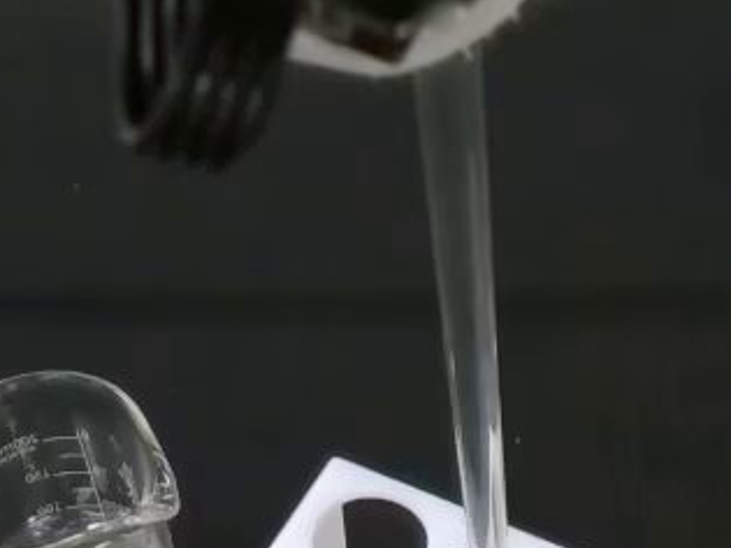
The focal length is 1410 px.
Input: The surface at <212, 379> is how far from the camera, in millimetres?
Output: 536mm
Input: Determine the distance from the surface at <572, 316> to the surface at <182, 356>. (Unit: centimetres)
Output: 15.1cm
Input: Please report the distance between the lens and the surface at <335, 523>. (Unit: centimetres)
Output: 38.7cm
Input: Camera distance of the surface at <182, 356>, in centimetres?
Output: 54.5cm
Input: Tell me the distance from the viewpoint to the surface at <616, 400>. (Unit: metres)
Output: 0.520m
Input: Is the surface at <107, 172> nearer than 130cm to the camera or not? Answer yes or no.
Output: yes
